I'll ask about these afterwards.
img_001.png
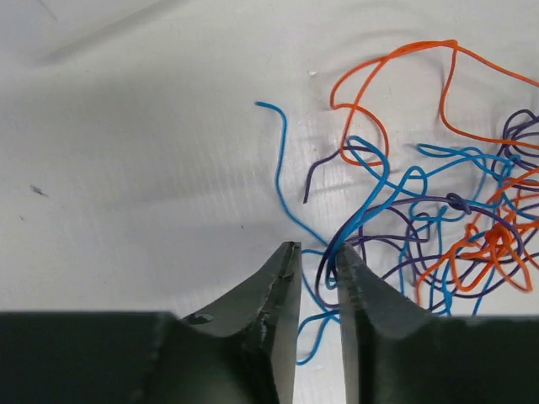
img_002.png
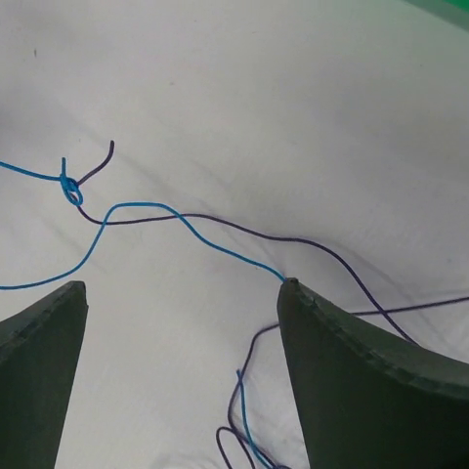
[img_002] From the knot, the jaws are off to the right as seen in the photo.
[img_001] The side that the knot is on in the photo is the right.
